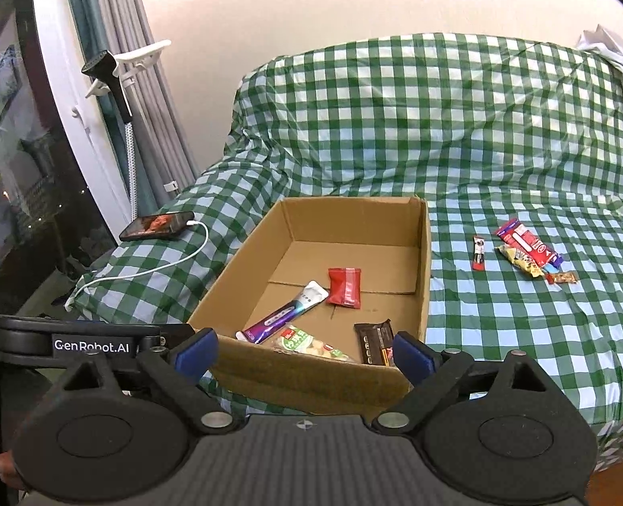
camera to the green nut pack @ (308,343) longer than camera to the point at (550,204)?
no
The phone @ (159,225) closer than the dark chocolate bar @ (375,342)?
no
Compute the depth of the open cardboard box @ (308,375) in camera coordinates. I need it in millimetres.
294 mm
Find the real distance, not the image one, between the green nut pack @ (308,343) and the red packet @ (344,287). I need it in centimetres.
13 cm
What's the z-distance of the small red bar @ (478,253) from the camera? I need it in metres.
0.52 m
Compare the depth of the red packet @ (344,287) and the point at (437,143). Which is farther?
the point at (437,143)
